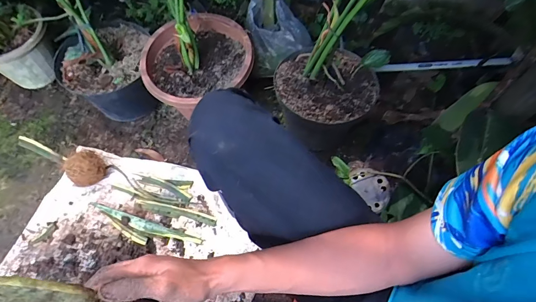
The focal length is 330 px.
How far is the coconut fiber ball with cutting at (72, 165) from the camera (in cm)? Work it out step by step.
Edges: (20, 145), (107, 165)
Real span ~ 25.3 cm
Apparent span = sqrt((107 - 20)**2 + (165 - 145)**2) = 89 px
Depth = focal length * real span / apparent span = 330 * 25.3 / 89 = 93.8 cm
